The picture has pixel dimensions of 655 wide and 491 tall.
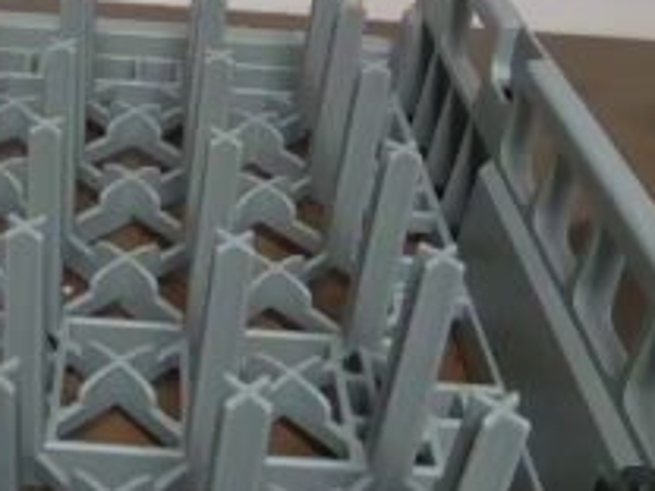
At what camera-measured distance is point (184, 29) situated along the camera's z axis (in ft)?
1.660

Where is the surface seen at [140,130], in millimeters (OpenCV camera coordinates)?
(-85, -52, 453)

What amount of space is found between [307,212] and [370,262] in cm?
10.6

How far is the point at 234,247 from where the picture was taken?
0.257 meters

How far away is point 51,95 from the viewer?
1.113 ft

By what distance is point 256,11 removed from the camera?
0.601 metres

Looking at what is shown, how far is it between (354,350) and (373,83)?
91 mm

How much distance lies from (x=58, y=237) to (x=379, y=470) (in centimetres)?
11.8

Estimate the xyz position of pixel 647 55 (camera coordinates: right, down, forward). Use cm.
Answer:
(17.9, -11.2, 63.3)

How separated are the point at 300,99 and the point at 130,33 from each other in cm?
9.2

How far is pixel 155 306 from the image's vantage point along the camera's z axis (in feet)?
1.173

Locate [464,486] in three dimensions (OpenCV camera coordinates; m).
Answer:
(0.028, 0.052, 0.236)

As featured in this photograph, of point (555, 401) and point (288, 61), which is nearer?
point (555, 401)

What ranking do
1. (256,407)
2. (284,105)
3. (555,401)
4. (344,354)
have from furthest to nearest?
(284,105) → (344,354) → (555,401) → (256,407)

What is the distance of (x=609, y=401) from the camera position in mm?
295

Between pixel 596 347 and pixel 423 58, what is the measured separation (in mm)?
214

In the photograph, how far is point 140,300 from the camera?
1.182ft

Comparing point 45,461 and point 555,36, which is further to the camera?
point 555,36

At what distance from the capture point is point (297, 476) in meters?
0.311

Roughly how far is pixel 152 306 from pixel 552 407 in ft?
0.434

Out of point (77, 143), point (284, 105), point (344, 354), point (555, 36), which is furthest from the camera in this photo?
point (555, 36)

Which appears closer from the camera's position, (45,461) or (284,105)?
(45,461)

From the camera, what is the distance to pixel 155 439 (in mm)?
316
